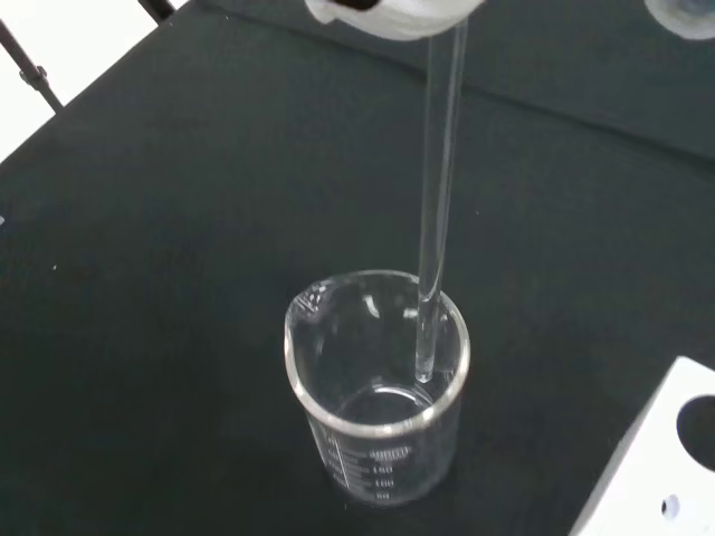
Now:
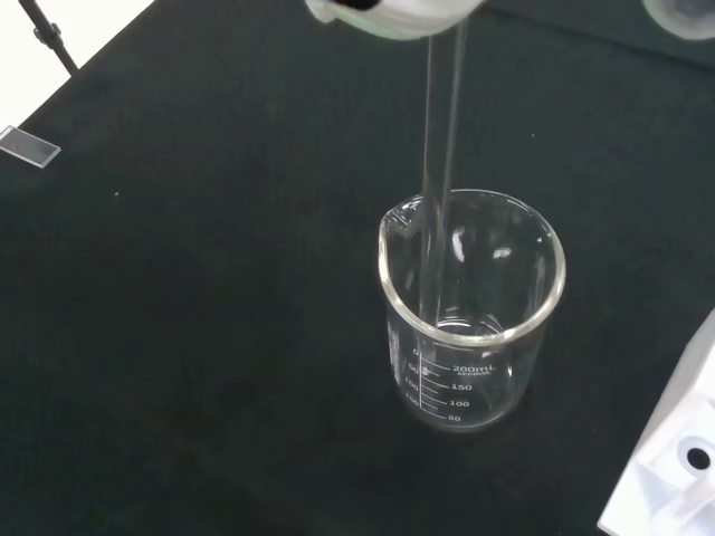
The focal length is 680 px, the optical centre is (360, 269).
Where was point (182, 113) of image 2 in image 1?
[133, 173]
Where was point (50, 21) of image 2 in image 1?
[36, 64]
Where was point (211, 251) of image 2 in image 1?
[152, 317]
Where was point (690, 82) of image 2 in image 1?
[640, 136]
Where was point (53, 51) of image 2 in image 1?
[39, 93]
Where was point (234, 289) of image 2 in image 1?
[172, 357]
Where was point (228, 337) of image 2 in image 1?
[163, 408]
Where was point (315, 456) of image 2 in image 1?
out of view
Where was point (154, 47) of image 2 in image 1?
[109, 105]
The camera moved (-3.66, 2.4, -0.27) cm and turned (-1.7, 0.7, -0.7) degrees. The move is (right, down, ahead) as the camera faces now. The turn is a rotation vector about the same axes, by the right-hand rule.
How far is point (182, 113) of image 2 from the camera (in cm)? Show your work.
Same point in image 1: (133, 173)
Lens distortion: small
Without the rotation = (133, 173) rotated by (1.7, -0.7, 0.7) degrees = (124, 149)
Parallax in x = 124 − 182 = -58 px
Pixels from centre = 124 − 360 = -236 px
Depth = (focal length × move right − pixels from centre × move ahead) ÷ parallax = (680 × (-3.66) − (-236) × (-0.27)) ÷ (-58) = (-2488.8 − 63.72) ÷ (-58) = -2552.52 ÷ (-58) = 44.0 cm
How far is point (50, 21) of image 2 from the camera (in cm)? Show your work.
Same point in image 1: (36, 64)
Lens distortion: small
Without the rotation = (36, 64) rotated by (1.7, -0.7, 0.7) degrees = (25, 36)
Parallax in x = 25 − 50 = -25 px
Pixels from centre = 25 − 360 = -335 px
Depth = (focal length × move right − pixels from centre × move ahead) ÷ parallax = (680 × (-3.66) − (-335) × (-0.27)) ÷ (-25) = (-2488.8 − 90.45) ÷ (-25) = -2579.25 ÷ (-25) = 103.2 cm
